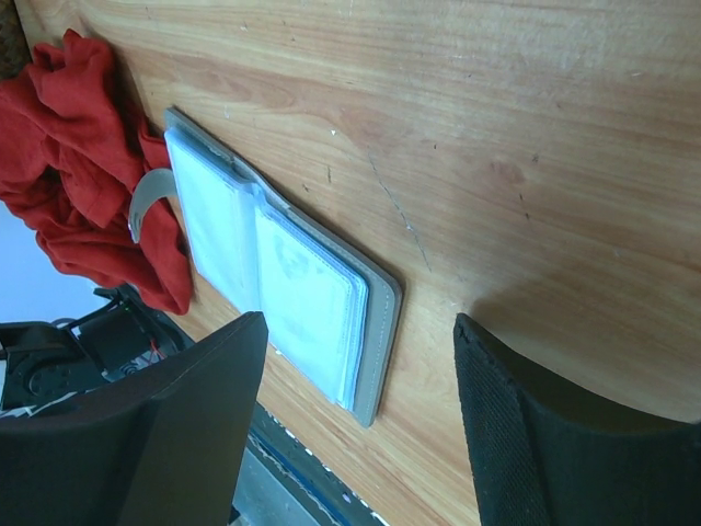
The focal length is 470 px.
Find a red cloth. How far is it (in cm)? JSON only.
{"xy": [62, 150], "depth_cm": 29.9}
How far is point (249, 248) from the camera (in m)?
0.217
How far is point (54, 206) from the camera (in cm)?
38.9
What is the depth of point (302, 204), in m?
0.188
